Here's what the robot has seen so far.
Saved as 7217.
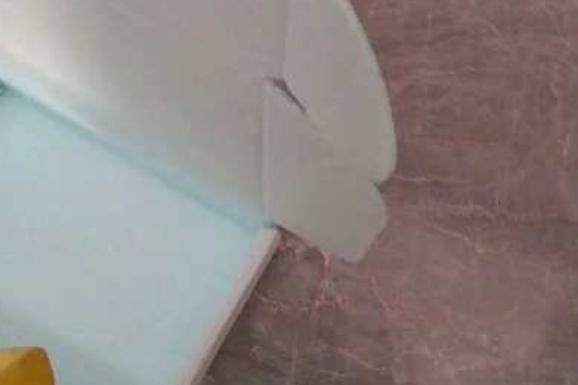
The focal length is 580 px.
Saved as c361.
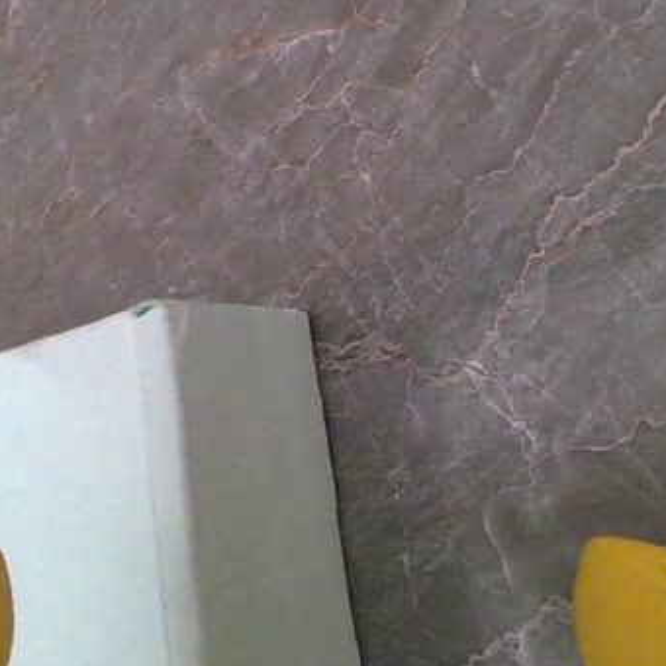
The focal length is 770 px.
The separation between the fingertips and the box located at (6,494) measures 7.6 cm.
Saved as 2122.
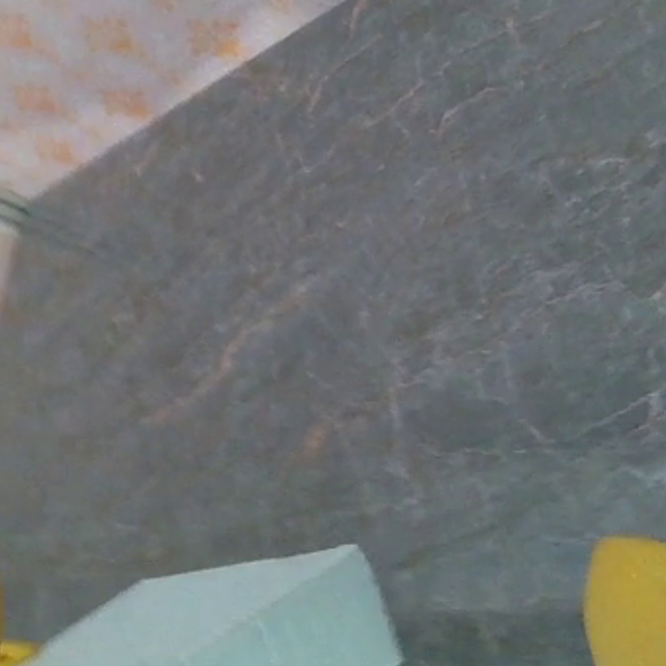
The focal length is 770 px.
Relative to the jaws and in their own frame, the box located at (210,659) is 2.1 cm left, 11.2 cm down and 7.6 cm forward.
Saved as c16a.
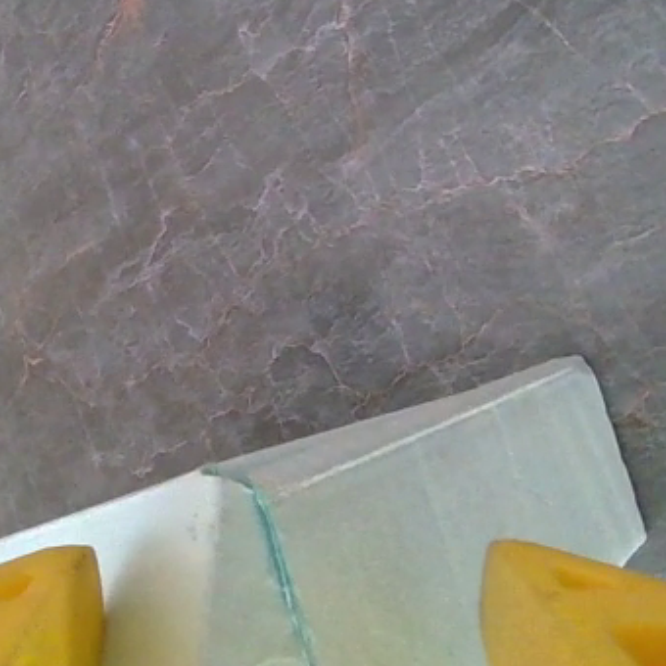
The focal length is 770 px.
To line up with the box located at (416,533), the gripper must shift right.
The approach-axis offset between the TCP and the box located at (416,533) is 0.8 cm.
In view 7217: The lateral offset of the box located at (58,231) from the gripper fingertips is 11.1 cm left.
